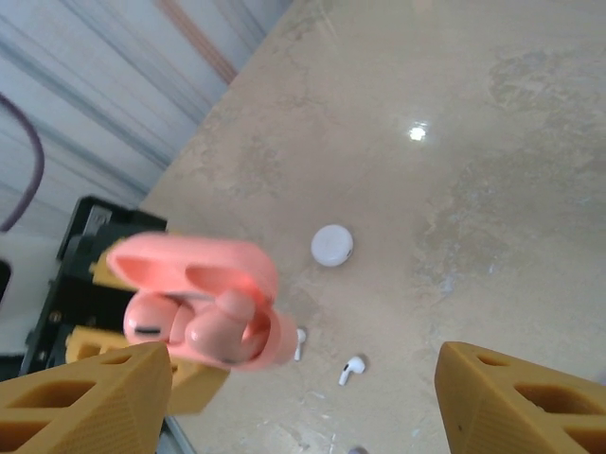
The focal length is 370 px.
Q1. How much do the fingers need to go left or right to get in line with the white earbuds in cm? Digits only. Count right as positive.
A1. 4.7

Q2. How much do the fingers need to go left or right to get in line with the round white case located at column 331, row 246 in cm? Digits only. Positive means right.
A2. 3.0

Q3. In the gripper's frame of reference, is the white earbuds up or down from the jaws' axis, and how much in cm? Digits only. Count up as positive.
A3. -21.1

